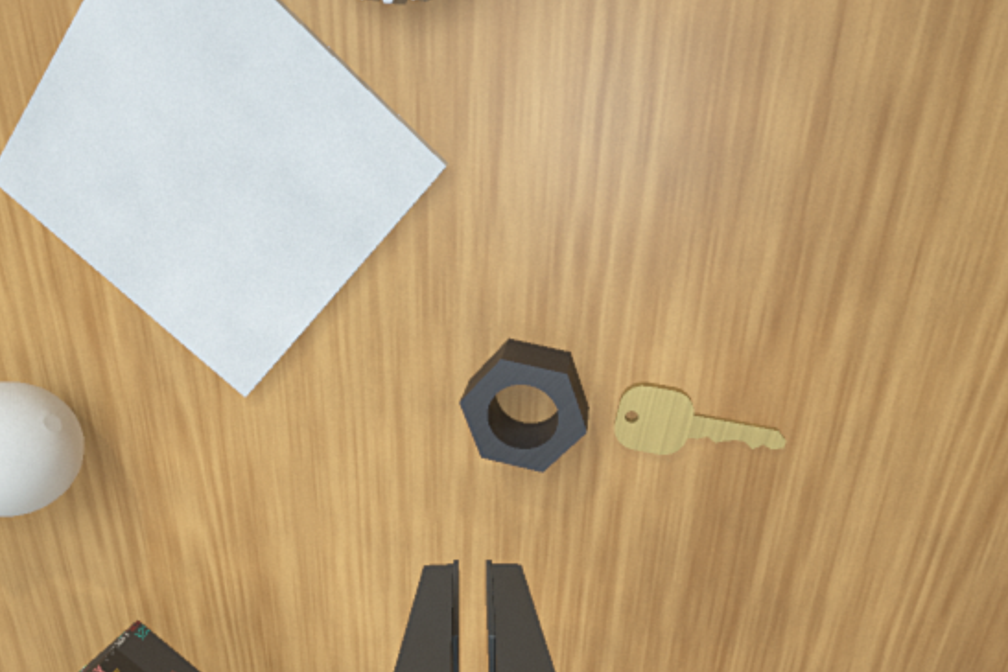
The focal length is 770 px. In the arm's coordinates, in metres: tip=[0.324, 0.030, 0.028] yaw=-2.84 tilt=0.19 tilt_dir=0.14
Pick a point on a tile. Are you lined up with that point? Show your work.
Tile: at (212, 155)
Spot straight below the gripper: (531, 367)
Gap right in the image ≈ -0.090 m
Gap up in the image ≈ 0.060 m
Image right, in the arm's axes = (cos(yaw), sin(yaw)) = (cos(-2.84), sin(-2.84)) = (-0.955, -0.297)
Image up, in the arm's axes = (-sin(yaw), cos(yaw)) = (0.297, -0.955)
Move = gap right * image right + gap up * image up = -0.090 * (-0.955, -0.297) + 0.060 * (0.297, -0.955) = (0.104, -0.031) m
Target = tip + move = (0.324, 0.030) + (0.104, -0.031) = (0.428, -0.001) m
Length of the move = sqrt(0.104^2 + (-0.031)^2) = 0.109 m
Lined up (within 0.02 m)? 0.109 >= 0.02, so no
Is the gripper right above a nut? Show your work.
Nut: at (524, 435)
Spot straight below the gripper: (531, 367)
Gap right in the image ≈ -0.001 m
Gap up in the image ≈ -0.019 m
Image right, in the arm's axes = (cos(yaw), sin(yaw)) = (cos(-2.84), sin(-2.84)) = (-0.955, -0.297)
Image up, in the arm's axes = (-sin(yaw), cos(yaw)) = (0.297, -0.955)
Move = gap right * image right + gap up * image up = -0.001 * (-0.955, -0.297) + (-0.019) * (0.297, -0.955) = (-0.005, 0.018) m
Target = tip + move = (0.324, 0.030) + (-0.005, 0.018) = (0.319, 0.048) m
Length of the move = sqrt((-0.005)^2 + 0.018^2) = 0.019 m
Lined up (within 0.02 m)? 0.019 < 0.02, so yes
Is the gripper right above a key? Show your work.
Key: at (679, 422)
Spot straight below the gripper: (531, 367)
Gap right in the image ≈ 0.044 m
Gap up in the image ≈ -0.014 m
Image right, in the arm's axes = (cos(yaw), sin(yaw)) = (cos(-2.84), sin(-2.84)) = (-0.955, -0.297)
Image up, in the arm's axes = (-sin(yaw), cos(yaw)) = (0.297, -0.955)
Move = gap right * image right + gap up * image up = 0.044 * (-0.955, -0.297) + (-0.014) * (0.297, -0.955) = (-0.046, 0.000) m
Target = tip + move = (0.324, 0.030) + (-0.046, 0.000) = (0.278, 0.030) m
Length of the move = sqrt((-0.046)^2 + 0.000^2) = 0.046 m
Lined up (within 0.02 m)? 0.046 >= 0.02, so no
